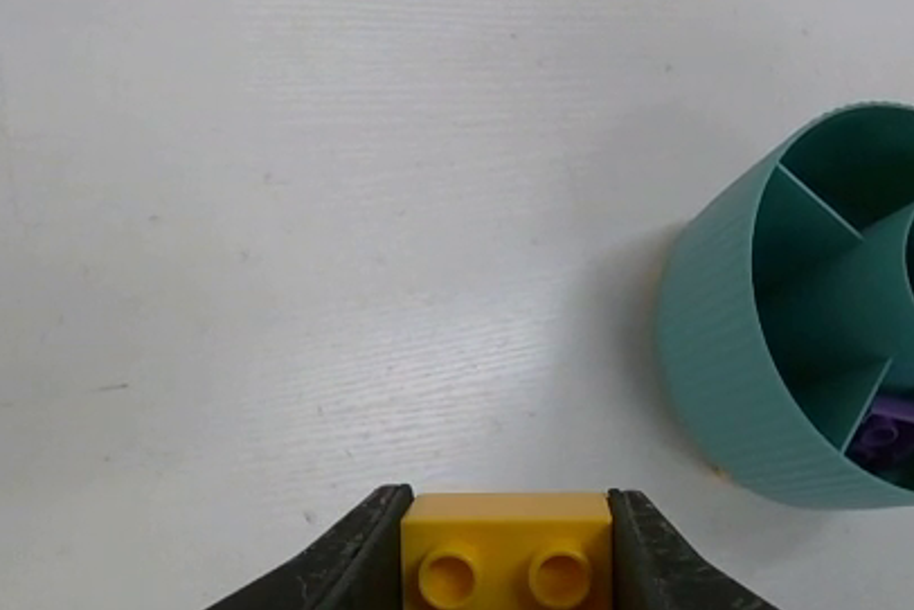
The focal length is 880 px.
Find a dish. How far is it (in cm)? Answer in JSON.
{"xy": [750, 388], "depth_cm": 30.3}
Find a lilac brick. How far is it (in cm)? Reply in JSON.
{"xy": [897, 431], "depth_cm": 32.3}
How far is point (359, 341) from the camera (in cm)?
34.3
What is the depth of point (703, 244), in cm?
33.1
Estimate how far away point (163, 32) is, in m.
0.338
